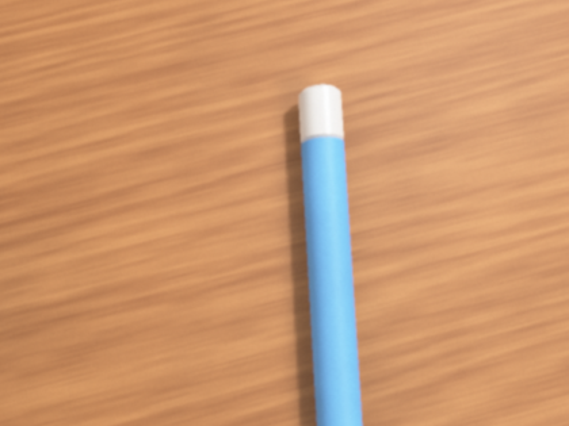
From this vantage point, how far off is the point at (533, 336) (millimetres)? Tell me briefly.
The camera is 178 mm from the point at (533, 336).
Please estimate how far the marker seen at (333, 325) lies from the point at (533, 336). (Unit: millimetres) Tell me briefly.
Estimated: 58 mm.
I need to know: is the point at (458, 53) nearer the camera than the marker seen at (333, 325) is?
no
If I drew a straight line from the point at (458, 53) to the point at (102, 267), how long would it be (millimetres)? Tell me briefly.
~119 mm
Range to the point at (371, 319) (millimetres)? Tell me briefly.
The point at (371, 319) sits about 174 mm away.
